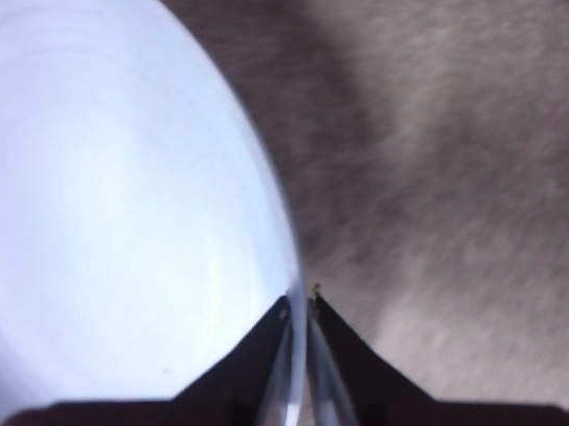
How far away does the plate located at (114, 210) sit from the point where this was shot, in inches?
Roughly 6.4 in from the viewpoint.
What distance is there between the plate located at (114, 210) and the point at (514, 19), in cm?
approx 13.1 cm
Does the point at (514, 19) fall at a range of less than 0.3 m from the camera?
Yep.
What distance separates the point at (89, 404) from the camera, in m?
Its depth is about 0.058 m.
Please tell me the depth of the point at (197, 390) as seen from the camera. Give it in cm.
Roughly 8.3 cm.
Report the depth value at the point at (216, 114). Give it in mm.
About 140 mm.
